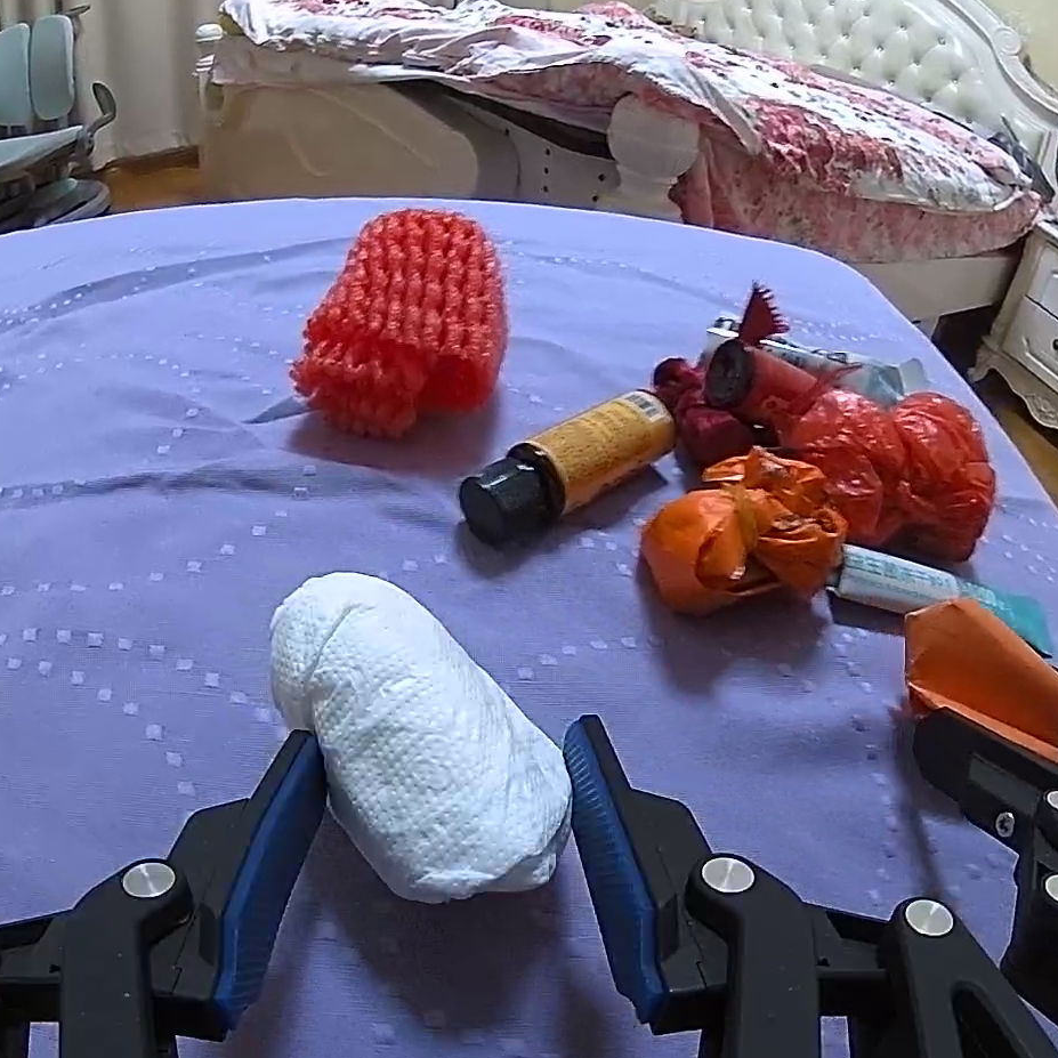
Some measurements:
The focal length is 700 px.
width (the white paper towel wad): 34 millimeters
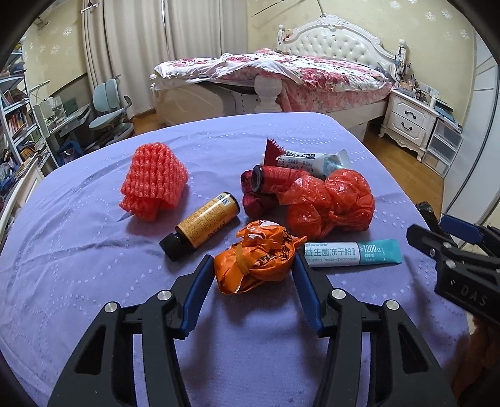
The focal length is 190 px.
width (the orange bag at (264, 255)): 37 millimeters
